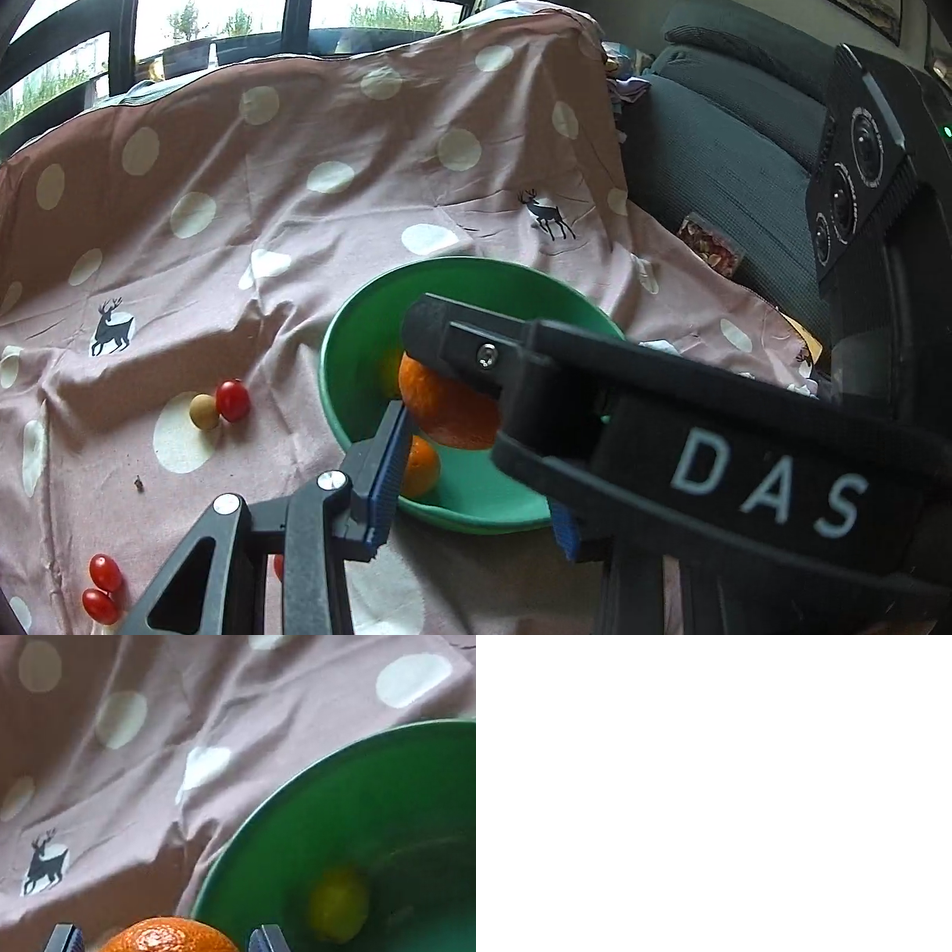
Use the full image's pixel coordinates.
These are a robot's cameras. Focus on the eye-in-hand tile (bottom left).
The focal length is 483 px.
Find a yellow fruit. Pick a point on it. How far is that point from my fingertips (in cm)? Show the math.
Where the fingertips would meet: pixel (173, 946), depth ≈ 12.9 cm
Yellow fruit: pixel (339, 904), depth ≈ 23.3 cm
Ahead = object depth - fingertip depth = 23.3 - 12.9 = 10.4 cm
Right of the fingertips ≈ 8.6 cm
Down from the fingertips ≈ 0.9 cm
Total distance = √(ahead² + right² + down²) = √(10.4² + 8.6² + 0.9²) = 13.5 cm
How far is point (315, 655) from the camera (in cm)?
42.7
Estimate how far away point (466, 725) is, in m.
0.19
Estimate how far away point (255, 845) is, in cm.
24.3
